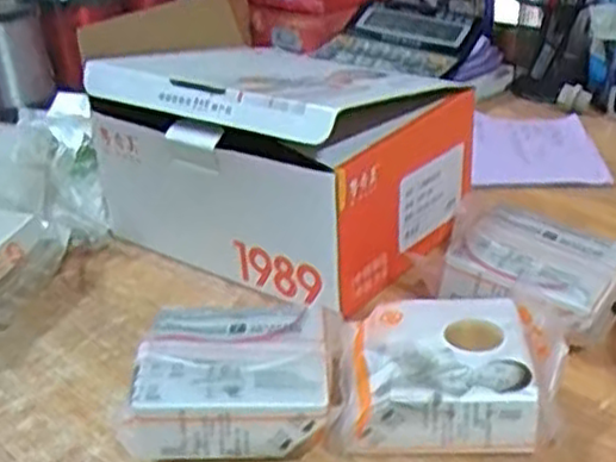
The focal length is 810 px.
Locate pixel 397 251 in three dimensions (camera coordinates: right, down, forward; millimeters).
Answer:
(56, 13, 507)

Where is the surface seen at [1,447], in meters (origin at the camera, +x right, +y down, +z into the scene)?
(-0.149, 0.105, 0.396)

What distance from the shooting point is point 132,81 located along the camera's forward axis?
555mm

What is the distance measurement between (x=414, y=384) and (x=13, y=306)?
0.835 feet

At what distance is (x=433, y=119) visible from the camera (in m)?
0.51

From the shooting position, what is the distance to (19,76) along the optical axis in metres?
0.85

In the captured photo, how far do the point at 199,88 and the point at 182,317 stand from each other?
0.14 meters

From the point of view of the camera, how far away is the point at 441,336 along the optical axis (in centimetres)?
39.5

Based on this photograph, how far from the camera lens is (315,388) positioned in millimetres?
365

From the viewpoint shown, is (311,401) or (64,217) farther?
(64,217)

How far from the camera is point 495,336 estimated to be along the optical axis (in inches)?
15.39

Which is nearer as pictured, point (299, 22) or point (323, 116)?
point (323, 116)

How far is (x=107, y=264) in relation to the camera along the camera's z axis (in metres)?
0.55

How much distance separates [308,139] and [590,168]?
31.3cm

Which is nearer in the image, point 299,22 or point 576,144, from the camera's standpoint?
point 576,144

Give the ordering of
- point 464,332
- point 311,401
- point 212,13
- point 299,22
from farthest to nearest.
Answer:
point 299,22 → point 212,13 → point 464,332 → point 311,401

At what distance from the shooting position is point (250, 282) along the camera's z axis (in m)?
0.51

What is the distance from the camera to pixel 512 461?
367 mm

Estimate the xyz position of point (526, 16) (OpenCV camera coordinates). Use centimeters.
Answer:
(22.2, -21.9, 83.4)

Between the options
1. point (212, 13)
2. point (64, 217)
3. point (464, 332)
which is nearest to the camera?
point (464, 332)

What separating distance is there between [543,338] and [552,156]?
0.29 metres

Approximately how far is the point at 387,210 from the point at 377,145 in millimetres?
45

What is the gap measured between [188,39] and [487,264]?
11.63 inches
